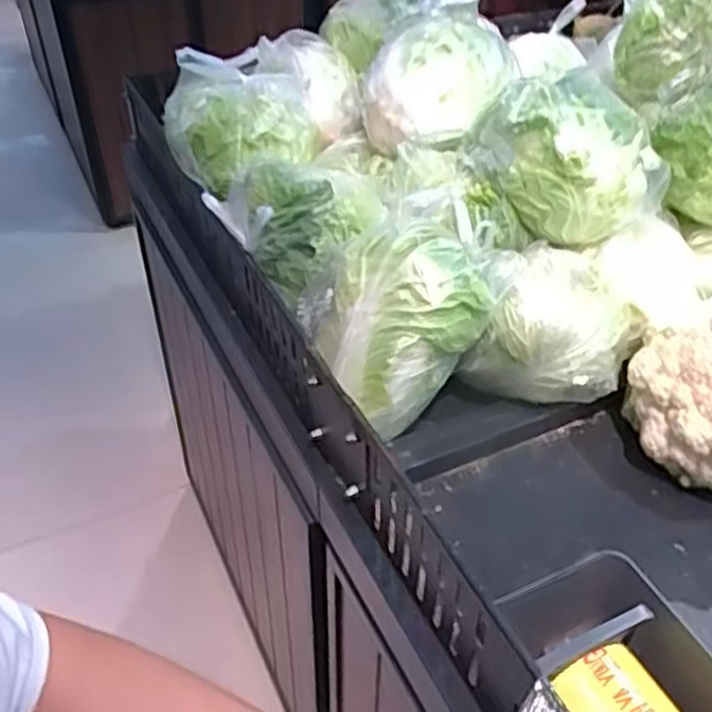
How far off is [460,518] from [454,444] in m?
0.076

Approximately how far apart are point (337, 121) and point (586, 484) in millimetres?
586

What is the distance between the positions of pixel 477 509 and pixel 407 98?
0.469 meters

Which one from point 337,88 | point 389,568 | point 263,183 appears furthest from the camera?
point 337,88

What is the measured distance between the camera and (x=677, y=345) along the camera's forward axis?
0.720 m

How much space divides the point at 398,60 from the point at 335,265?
11.54 inches

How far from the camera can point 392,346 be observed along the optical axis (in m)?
0.698

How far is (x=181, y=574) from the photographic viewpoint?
5.435 ft

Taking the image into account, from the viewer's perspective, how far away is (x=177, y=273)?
3.742 ft

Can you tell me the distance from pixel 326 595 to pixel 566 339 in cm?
34.8

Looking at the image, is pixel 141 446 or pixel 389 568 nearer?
pixel 389 568

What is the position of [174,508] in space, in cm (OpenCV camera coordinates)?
(-38.9, 32.5, 163.3)

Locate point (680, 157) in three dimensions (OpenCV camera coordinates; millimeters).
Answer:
(346, -212, 806)

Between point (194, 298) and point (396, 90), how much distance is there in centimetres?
45.4

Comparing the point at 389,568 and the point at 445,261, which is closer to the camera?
the point at 389,568

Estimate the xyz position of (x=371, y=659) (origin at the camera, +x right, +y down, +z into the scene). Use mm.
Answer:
(15, 288, 726)

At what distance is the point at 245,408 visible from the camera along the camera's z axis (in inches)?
48.07

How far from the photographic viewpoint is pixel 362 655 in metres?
0.734

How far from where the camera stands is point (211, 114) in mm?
908

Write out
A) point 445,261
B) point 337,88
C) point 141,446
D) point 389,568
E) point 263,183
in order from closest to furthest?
1. point 389,568
2. point 445,261
3. point 263,183
4. point 337,88
5. point 141,446

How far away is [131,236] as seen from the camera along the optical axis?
246.4 centimetres

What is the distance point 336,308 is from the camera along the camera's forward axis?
0.745m

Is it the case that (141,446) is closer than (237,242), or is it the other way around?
(237,242)
